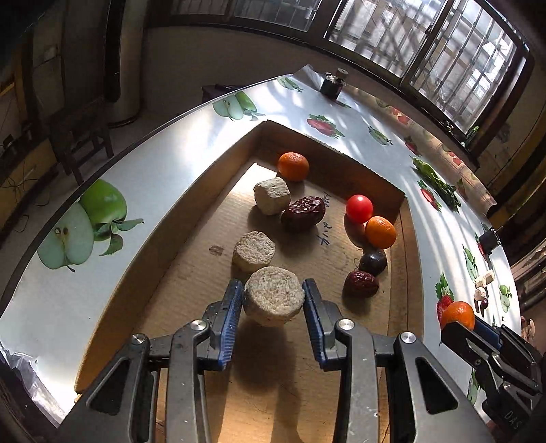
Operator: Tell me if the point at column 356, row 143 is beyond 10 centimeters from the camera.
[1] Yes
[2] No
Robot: 1
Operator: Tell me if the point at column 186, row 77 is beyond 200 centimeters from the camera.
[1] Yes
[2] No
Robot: 2
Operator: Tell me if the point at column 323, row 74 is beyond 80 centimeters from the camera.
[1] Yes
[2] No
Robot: 2
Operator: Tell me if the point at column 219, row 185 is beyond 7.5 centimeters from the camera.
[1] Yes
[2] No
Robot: 1
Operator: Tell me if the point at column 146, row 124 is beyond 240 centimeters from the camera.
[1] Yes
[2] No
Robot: 2
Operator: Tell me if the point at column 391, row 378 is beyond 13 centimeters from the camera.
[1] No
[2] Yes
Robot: 1
